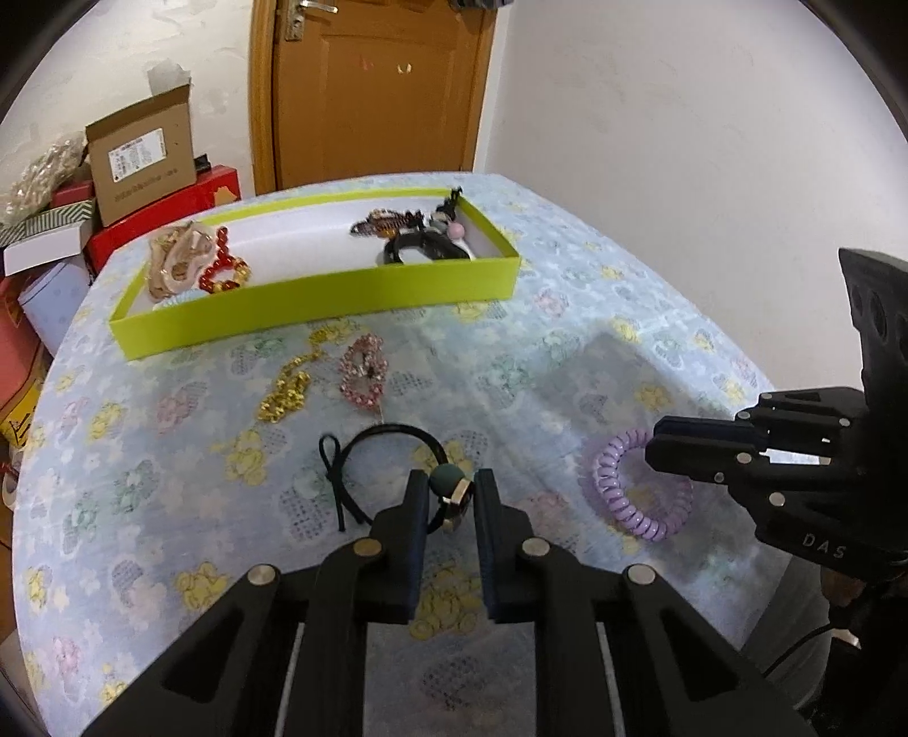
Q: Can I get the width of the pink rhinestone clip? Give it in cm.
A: 2.4 cm wide.
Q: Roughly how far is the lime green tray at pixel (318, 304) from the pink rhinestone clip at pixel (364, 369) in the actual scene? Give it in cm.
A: 5.3 cm or so.
